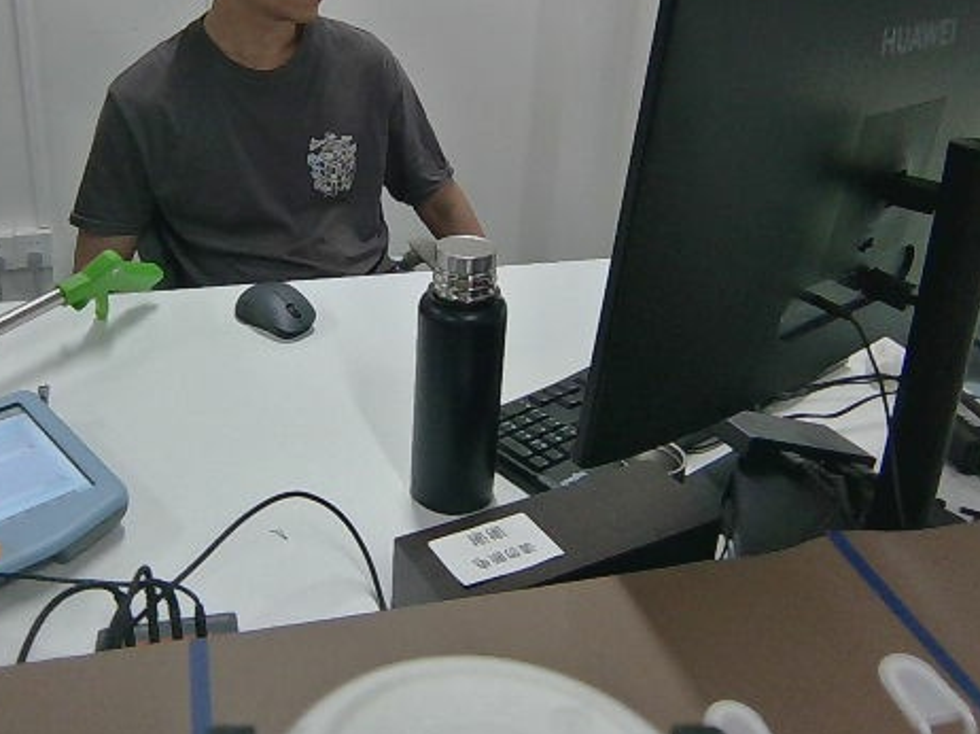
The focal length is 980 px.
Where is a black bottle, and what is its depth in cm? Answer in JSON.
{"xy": [463, 310], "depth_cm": 74.6}
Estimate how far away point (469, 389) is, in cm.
76.1
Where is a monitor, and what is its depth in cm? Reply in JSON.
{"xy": [807, 90], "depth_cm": 60.6}
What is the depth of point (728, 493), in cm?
81.8
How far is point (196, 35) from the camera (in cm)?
139.9
